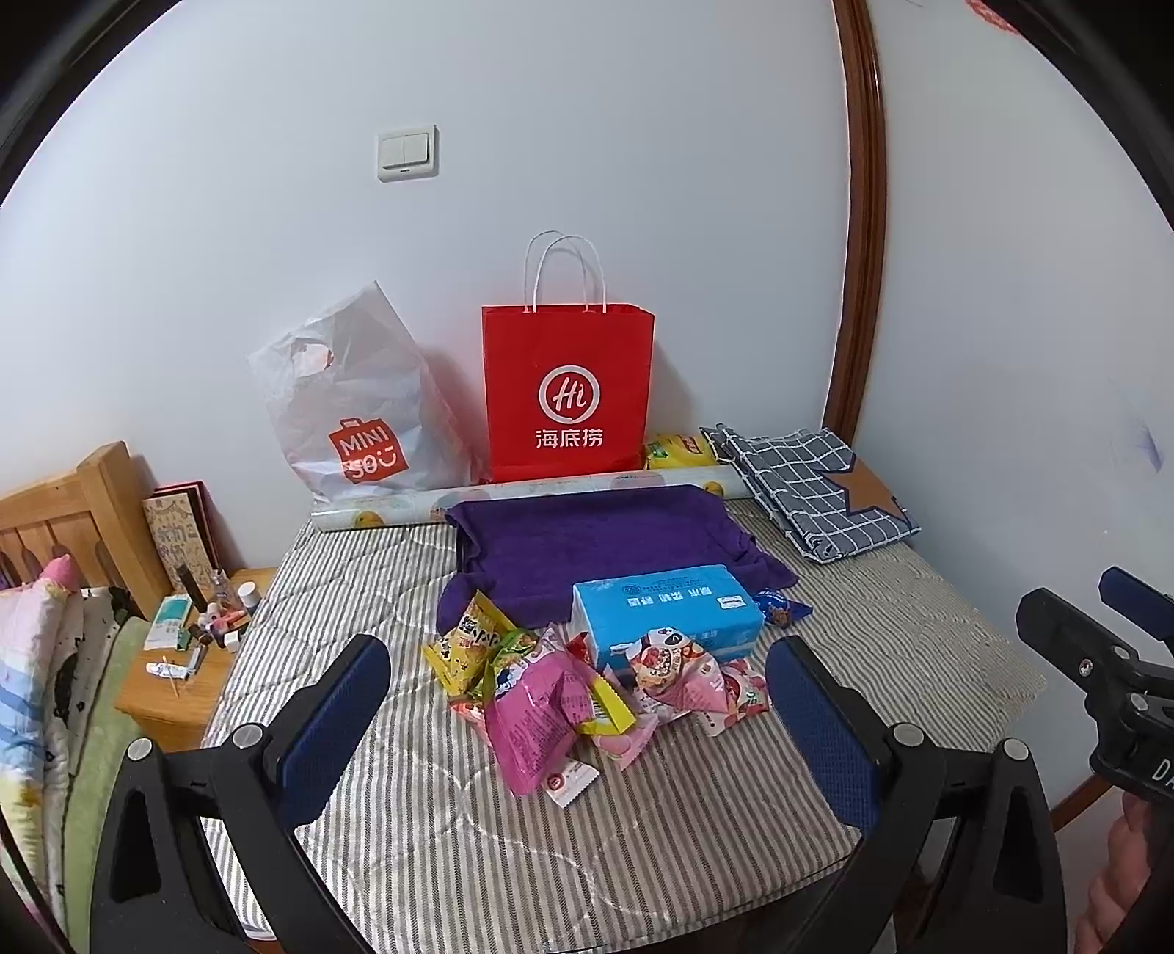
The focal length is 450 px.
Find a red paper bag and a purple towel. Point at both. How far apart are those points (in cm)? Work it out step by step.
Red paper bag: at (569, 389), depth ≈ 60.5 cm
Purple towel: at (602, 536), depth ≈ 57.2 cm
Offset across the image ≈ 20.3 cm
Depth offset = 60.5 − 57.2 = 3.3 cm
Distance = √(offset across the image² + depth offset²) = √(20.3² + 3.3²) = 20.6 cm
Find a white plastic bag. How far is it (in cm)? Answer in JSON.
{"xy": [353, 411], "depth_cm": 50.8}
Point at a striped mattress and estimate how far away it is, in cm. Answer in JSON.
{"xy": [412, 845], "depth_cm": 22.7}
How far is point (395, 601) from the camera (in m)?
0.458
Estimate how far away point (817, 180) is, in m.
0.567
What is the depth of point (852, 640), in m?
0.406
